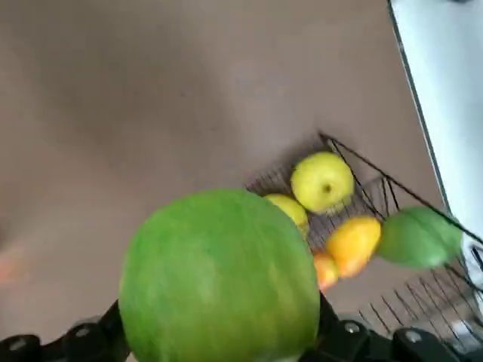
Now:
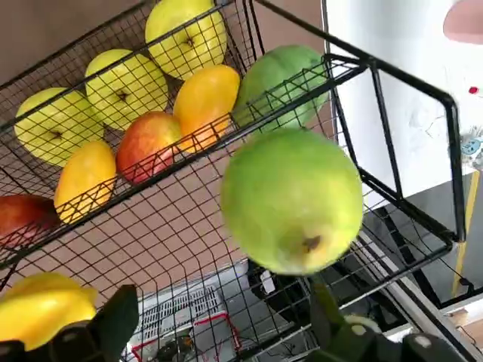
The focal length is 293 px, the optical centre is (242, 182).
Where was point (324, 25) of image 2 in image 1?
[429, 149]
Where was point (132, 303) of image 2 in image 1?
on the gripper
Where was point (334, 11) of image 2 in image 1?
[438, 139]
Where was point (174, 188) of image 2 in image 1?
hidden
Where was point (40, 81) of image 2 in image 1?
hidden
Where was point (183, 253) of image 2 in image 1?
hidden
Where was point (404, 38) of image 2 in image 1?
out of view
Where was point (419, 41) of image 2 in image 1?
out of view
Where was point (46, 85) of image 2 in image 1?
hidden
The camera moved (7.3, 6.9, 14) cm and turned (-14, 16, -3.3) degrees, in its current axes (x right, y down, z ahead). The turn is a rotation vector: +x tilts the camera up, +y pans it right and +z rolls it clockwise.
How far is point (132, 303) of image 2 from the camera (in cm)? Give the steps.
Match in image 1: it moves with the camera, so can't triangulate
Depth by eye: about 13.3 cm
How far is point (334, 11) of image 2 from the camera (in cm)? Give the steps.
Match in image 1: (438, 139)
Lens distortion: small
With the camera's turn undone = (438, 139) rotated by (14, -16, 3.3) degrees = (347, 81)
Disparity in y = 81 - 11 = 70 px
Pixels from centre = 81 - 182 = -101 px
Depth = (focal length * move down - pixels from centre * move ahead) / disparity = (293 * 6.9 - (-101) * 14) / 70 = (2021.7 - (-1414)) / 70 = 3435.7 / 70 = 49.1 cm
